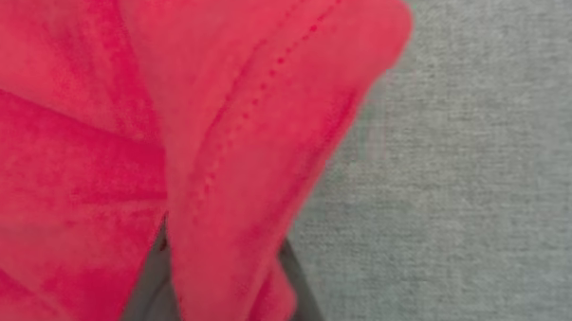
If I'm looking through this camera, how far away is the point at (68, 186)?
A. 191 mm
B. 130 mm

B. 130 mm

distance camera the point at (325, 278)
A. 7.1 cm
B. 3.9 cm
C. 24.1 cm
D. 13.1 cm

D. 13.1 cm

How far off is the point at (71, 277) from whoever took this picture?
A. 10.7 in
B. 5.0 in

B. 5.0 in

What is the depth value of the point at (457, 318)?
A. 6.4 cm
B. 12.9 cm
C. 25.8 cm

B. 12.9 cm

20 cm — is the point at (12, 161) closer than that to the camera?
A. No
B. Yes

B. Yes

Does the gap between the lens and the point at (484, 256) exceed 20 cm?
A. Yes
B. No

B. No

